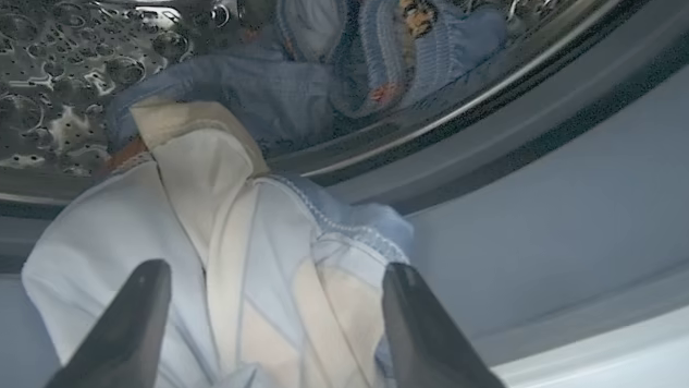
<question>How much greater is the camera distance to point (553, 235) than to point (660, 271)?</question>
<answer>2.5 cm</answer>
<question>Using depth, how far is point (533, 356) from point (599, 314)?</question>
<answer>2.2 cm</answer>
<question>How far from the camera would you say point (533, 356) is?</question>
<answer>16.3 cm</answer>
<question>Quick one: point (479, 279) or point (599, 314), which is farther out from the camera?</question>
<answer>point (479, 279)</answer>
